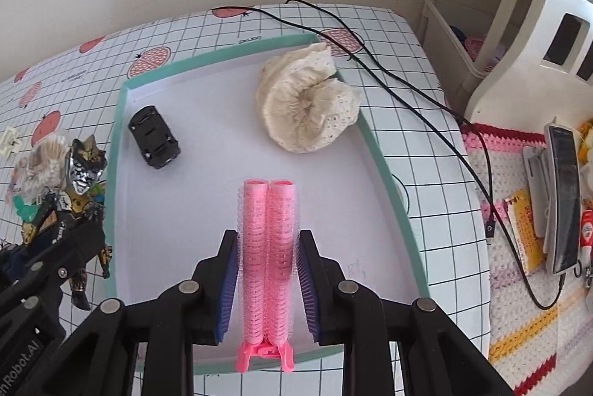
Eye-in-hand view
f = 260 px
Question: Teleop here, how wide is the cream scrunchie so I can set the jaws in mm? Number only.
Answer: 72

